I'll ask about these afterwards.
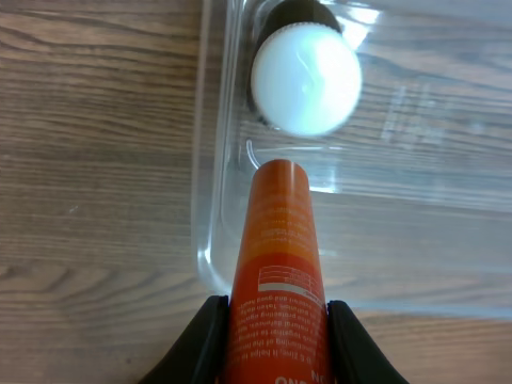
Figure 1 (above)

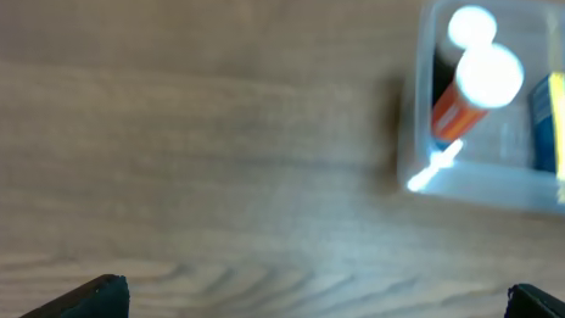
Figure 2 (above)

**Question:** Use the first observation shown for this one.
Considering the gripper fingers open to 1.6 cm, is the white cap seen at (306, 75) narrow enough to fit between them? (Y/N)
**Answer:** N

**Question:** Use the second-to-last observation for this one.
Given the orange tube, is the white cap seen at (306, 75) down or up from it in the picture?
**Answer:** Up

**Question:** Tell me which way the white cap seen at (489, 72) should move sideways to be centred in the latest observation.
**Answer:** Left

